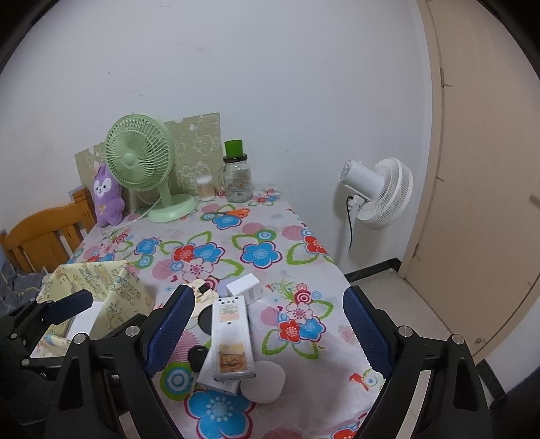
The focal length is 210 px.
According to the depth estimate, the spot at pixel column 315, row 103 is 647 mm from the camera.
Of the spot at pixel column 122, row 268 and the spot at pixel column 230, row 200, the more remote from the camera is the spot at pixel column 230, row 200.
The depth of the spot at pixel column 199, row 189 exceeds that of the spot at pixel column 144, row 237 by 157 mm.
